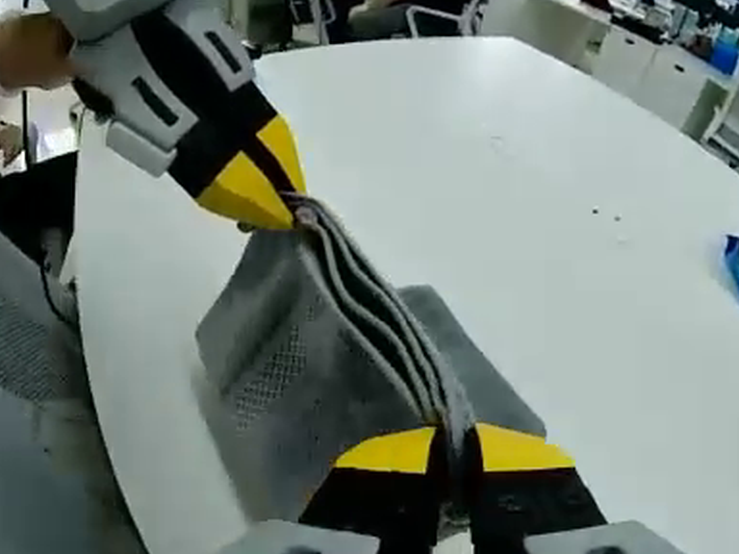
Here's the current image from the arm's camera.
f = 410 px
What's the distance from my viewpoint to the surface at (129, 316)? Report lengths in millimeters.
Answer:
323
Which is at less depth: the surface at (507, 302) or the surface at (703, 2)?
Answer:
surface at (507, 302)
Give me the range from the camera to the surface at (270, 120). Report lengths in millimeters.
Answer:
181
What depth would a depth sensor at the camera report for the surface at (443, 75)? Report lengths in millimeters.
Answer:
740
Would you say the surface at (124, 368) sits under 130 mm away from the camera?
Answer:
No.
